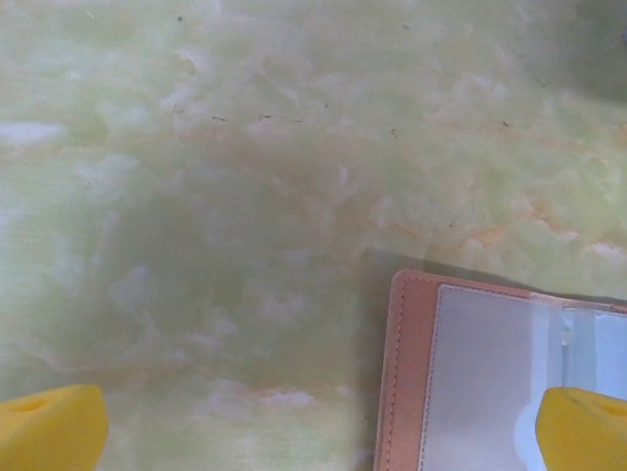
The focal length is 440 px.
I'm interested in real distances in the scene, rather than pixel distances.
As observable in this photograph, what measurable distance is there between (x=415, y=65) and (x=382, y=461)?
0.15m

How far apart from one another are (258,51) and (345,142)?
0.155 ft

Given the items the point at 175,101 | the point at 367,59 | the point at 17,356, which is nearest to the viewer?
the point at 17,356

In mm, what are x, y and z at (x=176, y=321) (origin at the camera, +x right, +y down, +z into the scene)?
(-45, 28, 142)

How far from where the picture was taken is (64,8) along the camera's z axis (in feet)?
0.49

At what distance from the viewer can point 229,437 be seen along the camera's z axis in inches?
5.52

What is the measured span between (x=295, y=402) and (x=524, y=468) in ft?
0.31

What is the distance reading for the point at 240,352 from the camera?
5.73 inches

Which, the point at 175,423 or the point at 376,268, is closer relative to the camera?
the point at 175,423

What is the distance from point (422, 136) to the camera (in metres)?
0.18

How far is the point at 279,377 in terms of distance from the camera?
0.483 feet

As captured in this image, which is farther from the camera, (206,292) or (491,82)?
(491,82)

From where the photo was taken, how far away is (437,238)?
171mm

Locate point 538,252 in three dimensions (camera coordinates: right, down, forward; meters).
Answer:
(0.095, 0.007, 0.181)

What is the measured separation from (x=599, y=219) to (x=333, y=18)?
5.70 inches

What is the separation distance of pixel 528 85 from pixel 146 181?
0.549 feet

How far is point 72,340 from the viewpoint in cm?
13.4

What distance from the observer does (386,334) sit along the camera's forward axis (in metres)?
0.16

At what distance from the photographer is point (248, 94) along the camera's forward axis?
162 mm

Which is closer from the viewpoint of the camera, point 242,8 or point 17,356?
point 17,356

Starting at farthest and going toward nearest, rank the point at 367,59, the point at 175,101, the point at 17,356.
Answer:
the point at 367,59 → the point at 175,101 → the point at 17,356

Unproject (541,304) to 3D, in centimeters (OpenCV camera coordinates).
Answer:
(9.1, 2.8, 17.2)

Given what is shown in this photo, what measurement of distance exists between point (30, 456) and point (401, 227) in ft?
0.43
